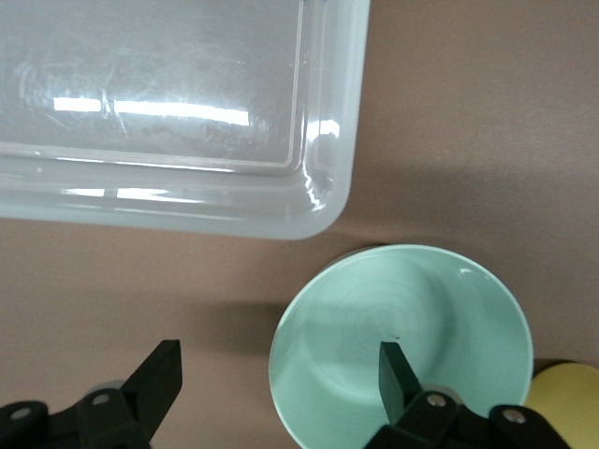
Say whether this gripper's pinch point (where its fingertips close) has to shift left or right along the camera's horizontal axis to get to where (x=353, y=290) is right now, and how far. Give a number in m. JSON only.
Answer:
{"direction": "right", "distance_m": 0.038}

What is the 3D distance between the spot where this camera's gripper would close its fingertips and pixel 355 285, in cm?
5.9

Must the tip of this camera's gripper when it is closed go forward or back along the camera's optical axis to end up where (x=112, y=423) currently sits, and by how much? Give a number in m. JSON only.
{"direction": "back", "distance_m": 0.073}

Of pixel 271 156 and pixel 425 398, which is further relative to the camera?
pixel 271 156

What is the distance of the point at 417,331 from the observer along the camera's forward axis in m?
0.203

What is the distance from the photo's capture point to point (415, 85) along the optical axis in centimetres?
18.1

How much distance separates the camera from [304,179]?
18.8cm

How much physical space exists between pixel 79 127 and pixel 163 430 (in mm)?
176

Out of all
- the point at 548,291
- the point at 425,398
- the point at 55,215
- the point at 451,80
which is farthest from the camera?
the point at 548,291

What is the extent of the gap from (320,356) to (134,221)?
0.403ft

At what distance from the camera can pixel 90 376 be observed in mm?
205

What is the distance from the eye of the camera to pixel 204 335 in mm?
203

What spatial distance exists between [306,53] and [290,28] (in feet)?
0.047

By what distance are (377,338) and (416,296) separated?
0.032 meters

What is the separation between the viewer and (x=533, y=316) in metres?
0.206

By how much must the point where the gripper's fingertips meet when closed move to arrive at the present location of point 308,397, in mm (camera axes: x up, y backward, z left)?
(-26, -24, -13)

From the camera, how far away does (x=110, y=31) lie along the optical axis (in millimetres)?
174

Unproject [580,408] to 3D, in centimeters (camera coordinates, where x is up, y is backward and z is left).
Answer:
(-8.9, -17.9, -13.8)

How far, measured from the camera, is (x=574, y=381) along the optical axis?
19.4 centimetres

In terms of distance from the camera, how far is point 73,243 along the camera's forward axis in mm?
191

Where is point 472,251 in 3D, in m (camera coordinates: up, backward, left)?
(-0.012, -0.198, -0.093)

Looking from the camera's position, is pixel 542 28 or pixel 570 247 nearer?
pixel 542 28

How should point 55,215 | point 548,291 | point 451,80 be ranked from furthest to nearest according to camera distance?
point 548,291, point 451,80, point 55,215

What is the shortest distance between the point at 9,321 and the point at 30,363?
2.7 cm

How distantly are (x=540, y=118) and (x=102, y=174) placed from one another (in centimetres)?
22.7

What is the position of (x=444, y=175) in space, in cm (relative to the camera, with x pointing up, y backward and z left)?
(2.8, -19.0, -7.4)
